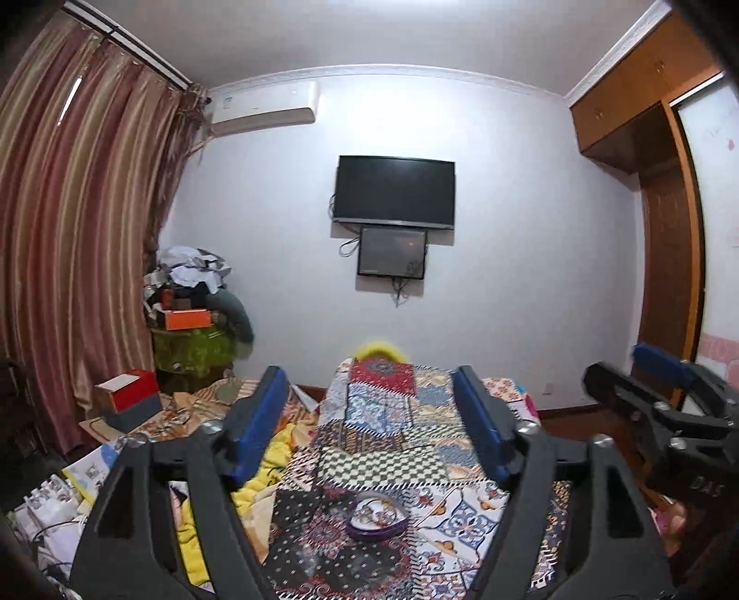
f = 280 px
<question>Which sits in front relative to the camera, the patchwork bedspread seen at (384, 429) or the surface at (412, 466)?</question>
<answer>the surface at (412, 466)</answer>
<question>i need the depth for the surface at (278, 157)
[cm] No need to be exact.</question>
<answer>171cm</answer>
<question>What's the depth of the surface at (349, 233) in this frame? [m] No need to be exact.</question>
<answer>1.71m</answer>
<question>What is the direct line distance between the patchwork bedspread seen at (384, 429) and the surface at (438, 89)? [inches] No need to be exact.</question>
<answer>83in</answer>
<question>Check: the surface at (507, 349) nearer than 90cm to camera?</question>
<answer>no</answer>
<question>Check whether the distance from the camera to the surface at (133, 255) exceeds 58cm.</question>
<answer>yes</answer>
